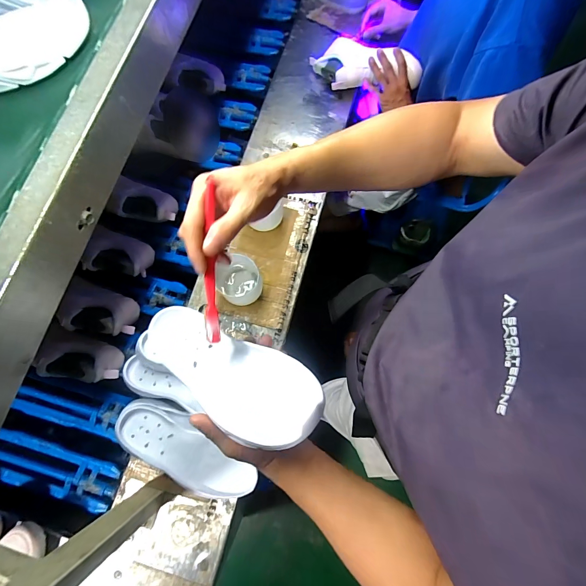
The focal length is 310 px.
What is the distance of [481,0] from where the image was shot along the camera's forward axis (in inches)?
19.87

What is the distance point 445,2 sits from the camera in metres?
0.599

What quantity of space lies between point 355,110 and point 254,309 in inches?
29.65

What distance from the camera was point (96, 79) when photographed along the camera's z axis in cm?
39.0

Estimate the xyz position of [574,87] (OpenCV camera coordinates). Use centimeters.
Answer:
(21.2, -15.4, 23.0)

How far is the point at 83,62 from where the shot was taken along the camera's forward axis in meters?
0.395

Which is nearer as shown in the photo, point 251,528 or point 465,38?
point 465,38

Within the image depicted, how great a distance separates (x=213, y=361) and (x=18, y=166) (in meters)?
0.327

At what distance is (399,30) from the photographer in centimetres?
77.8

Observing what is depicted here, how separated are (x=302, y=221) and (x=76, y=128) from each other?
18.23 inches

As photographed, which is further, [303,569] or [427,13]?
[303,569]

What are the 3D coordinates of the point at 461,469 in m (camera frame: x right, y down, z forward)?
(0.121, 0.126, 0.219)

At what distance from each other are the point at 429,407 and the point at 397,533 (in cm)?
16.1

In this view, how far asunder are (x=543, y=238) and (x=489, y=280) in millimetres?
46

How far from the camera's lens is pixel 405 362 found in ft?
1.050

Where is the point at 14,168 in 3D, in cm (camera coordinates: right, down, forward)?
(-33.0, -14.8, 36.3)

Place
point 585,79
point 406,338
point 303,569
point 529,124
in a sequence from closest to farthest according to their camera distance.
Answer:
point 585,79 → point 529,124 → point 406,338 → point 303,569

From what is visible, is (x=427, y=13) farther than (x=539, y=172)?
Yes

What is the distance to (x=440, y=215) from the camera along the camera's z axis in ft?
3.942

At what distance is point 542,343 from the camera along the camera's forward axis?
0.612 feet

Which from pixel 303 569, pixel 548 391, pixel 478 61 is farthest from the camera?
pixel 303 569

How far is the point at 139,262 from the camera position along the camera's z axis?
705 mm

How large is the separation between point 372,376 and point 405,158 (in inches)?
9.99
